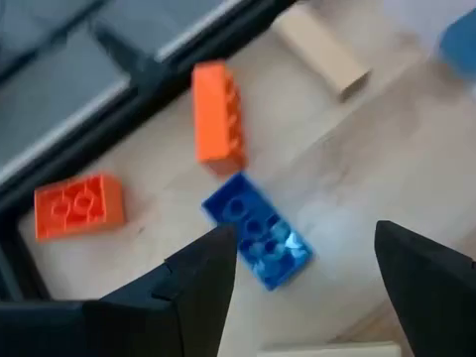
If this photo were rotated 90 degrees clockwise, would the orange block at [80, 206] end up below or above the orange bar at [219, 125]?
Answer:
above
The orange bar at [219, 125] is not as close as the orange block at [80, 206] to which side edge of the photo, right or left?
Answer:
left
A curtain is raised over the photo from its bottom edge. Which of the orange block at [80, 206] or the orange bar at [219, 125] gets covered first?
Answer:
the orange block
